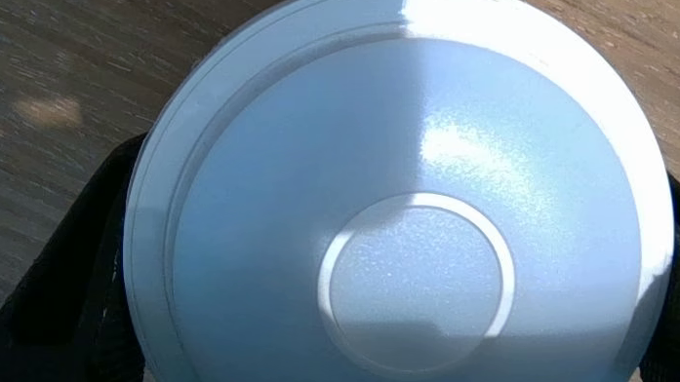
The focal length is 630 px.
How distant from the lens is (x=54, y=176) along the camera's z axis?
132 millimetres

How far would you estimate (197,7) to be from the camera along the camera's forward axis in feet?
0.420

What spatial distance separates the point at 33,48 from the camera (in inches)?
5.02

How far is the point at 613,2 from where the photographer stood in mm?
136

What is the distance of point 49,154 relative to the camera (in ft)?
0.429

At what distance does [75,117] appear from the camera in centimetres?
13.0

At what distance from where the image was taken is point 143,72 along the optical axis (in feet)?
0.426

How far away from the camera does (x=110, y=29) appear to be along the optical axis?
0.128 metres
